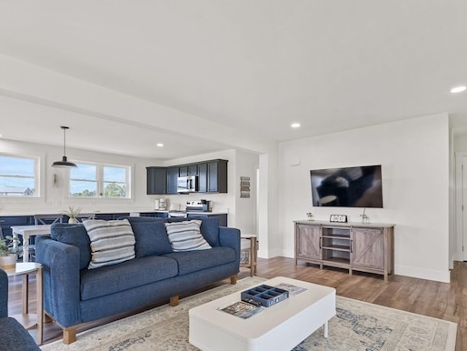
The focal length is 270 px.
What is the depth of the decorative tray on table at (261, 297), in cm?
207.6
